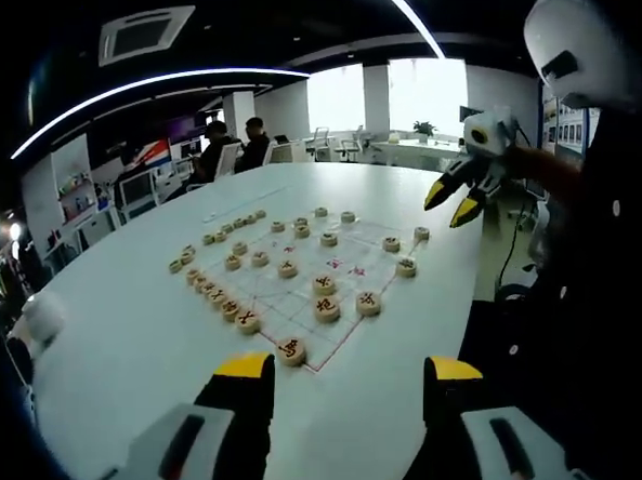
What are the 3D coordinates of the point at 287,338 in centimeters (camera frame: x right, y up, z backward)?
(-3.1, -8.7, -18.8)

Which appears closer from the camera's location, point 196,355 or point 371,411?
point 371,411

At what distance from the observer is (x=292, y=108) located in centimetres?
524.3

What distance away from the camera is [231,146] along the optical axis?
1803mm

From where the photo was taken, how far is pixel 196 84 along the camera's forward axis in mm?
3628

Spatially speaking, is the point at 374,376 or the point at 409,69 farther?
the point at 409,69

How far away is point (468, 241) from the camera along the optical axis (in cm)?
31.8

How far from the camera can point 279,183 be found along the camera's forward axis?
793 millimetres

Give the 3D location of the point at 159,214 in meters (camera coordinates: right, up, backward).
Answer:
(-0.632, 0.109, -0.723)

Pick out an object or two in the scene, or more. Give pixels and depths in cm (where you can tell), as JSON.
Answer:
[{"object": "thin board", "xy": [303, 272], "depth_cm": 29.6}, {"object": "big white table", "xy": [142, 333]}]

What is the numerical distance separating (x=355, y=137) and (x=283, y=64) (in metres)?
2.445

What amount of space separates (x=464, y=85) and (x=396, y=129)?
175.9 centimetres

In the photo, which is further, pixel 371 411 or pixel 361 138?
pixel 361 138

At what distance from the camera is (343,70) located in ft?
13.539

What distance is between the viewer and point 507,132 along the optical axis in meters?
0.205

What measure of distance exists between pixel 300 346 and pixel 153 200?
283.0 cm

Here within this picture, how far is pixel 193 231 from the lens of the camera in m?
0.487

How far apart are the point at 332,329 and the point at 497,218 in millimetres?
2831
